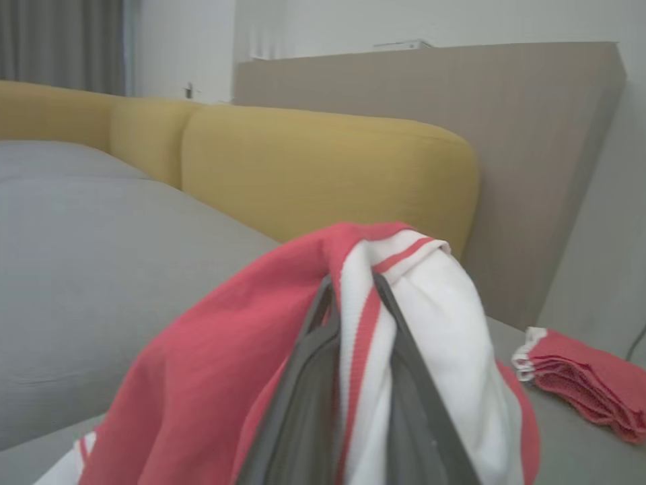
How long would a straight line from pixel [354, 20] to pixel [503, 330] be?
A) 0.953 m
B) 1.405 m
B) 1.405 m
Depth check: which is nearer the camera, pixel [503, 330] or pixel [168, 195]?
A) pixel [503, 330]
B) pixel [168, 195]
A) pixel [503, 330]
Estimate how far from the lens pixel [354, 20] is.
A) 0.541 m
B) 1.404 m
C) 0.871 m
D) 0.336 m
B) 1.404 m
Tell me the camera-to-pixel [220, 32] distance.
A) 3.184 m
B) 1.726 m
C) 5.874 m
B) 1.726 m
